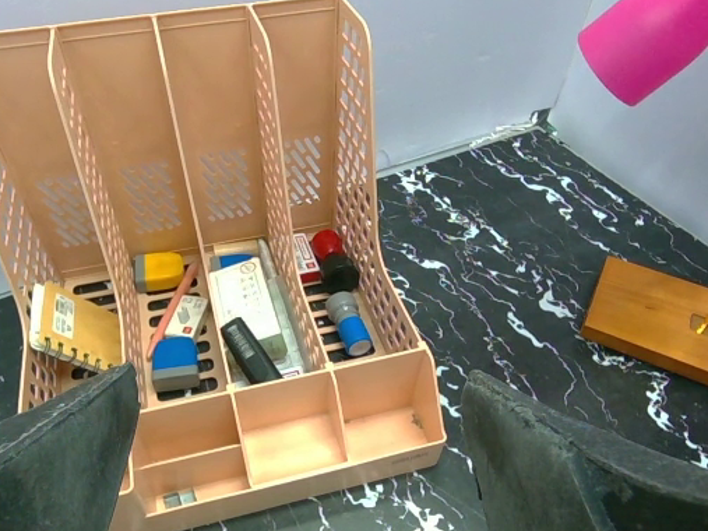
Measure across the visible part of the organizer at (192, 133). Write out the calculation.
True size ~ 41.2 cm
Edge pixels: (140, 15), (240, 514)
Size in pixels = sqrt((240 - 140)**2 + (514 - 15)**2) = 509 px
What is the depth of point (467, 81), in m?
0.76
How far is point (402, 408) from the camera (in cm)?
50.3
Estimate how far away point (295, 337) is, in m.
0.54
